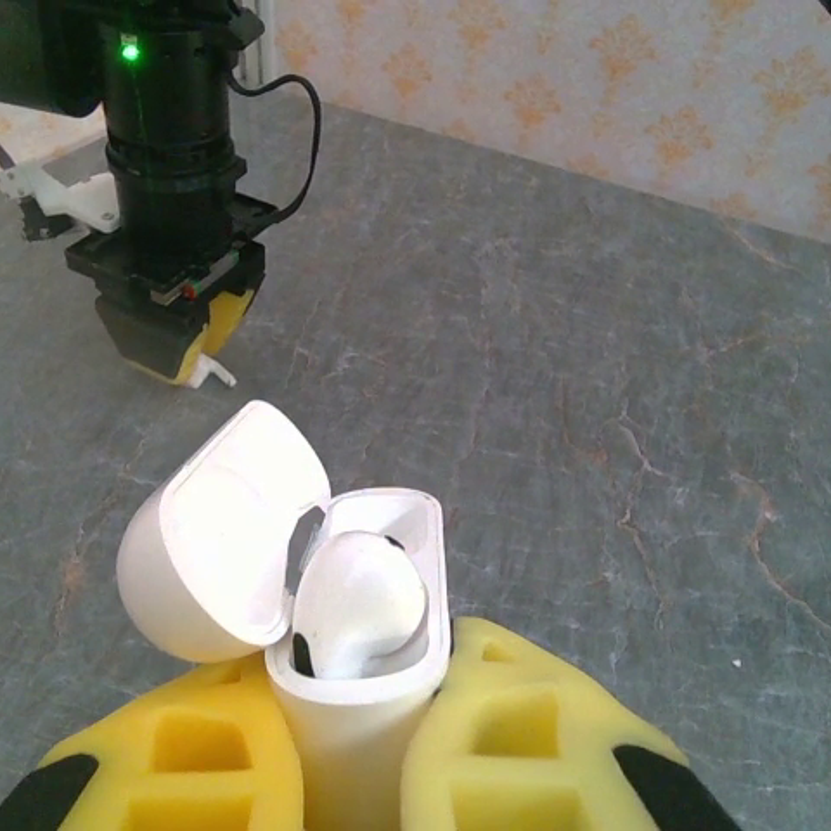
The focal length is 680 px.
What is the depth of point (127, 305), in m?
0.36
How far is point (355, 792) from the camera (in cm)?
7.3
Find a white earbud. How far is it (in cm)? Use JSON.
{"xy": [359, 610], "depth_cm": 7.4}
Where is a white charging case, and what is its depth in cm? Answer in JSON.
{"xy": [205, 544], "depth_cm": 7.4}
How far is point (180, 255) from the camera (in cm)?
33.9
